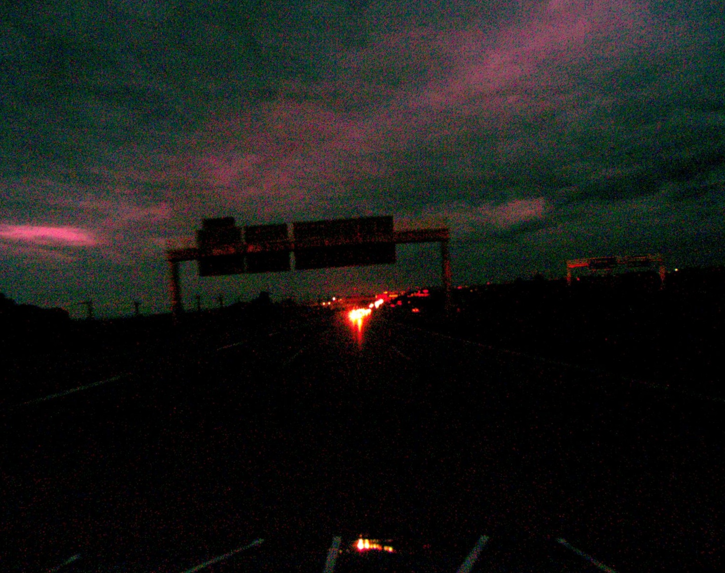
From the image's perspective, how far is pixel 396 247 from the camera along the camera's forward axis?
3932cm

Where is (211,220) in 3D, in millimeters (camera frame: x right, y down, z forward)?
(-13717, -5978, 39538)

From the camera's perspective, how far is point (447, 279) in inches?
1494

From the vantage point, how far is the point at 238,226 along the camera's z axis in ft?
130

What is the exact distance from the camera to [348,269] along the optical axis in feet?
140

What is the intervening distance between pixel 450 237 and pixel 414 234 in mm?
3102

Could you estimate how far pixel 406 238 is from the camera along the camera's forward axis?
3800cm

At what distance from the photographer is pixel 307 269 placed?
39.4m

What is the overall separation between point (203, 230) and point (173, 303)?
714cm

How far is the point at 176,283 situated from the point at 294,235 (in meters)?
11.4

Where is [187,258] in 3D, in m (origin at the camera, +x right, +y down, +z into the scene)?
(-15.55, -2.46, 38.24)

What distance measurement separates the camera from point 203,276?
3958cm

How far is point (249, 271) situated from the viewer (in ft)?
130

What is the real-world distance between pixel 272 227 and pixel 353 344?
20.7m

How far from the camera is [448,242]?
3808cm

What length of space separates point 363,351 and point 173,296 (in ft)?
86.5

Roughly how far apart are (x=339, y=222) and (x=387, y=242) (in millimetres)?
4716

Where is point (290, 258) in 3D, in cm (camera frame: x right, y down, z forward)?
(-654, -248, 3946)
